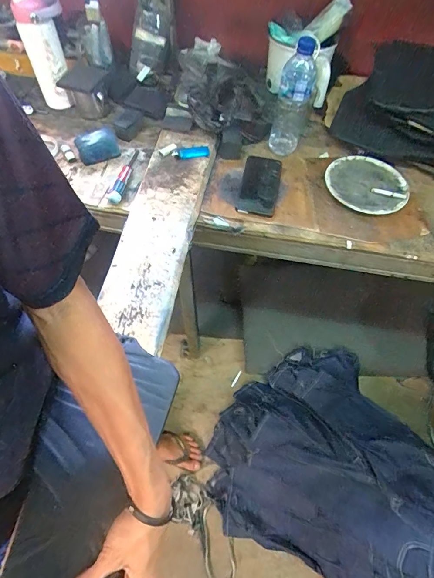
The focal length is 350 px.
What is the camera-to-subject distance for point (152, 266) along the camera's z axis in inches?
23.90

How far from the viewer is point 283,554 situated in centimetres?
108.8

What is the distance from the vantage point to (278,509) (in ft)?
3.48

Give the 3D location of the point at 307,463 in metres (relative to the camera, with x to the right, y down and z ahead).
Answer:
(0.279, 0.538, 1.067)

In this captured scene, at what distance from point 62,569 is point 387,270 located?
2.347 ft

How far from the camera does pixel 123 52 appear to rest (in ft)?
2.83

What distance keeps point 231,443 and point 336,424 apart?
358 millimetres

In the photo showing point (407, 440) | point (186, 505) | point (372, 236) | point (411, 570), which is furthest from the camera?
point (186, 505)

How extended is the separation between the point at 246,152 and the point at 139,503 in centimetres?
69.2

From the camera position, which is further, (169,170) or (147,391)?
(169,170)

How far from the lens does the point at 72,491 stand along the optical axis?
42.4 centimetres

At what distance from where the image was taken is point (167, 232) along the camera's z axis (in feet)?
2.10

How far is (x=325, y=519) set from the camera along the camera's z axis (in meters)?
0.98

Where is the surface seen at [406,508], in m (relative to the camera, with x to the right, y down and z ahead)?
(0.483, 0.560, 0.882)

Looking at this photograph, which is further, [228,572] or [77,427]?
[228,572]

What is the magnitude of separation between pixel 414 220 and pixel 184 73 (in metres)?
0.63

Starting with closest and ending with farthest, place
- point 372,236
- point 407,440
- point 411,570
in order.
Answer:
point 372,236 < point 411,570 < point 407,440

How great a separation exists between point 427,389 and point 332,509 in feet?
2.07

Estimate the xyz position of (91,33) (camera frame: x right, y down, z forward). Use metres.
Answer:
(-0.305, -0.623, 0.843)

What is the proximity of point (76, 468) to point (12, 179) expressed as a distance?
0.35 metres

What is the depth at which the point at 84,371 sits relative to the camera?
14.38 inches

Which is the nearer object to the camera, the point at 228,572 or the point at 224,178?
the point at 224,178

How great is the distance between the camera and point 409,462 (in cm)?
95.8
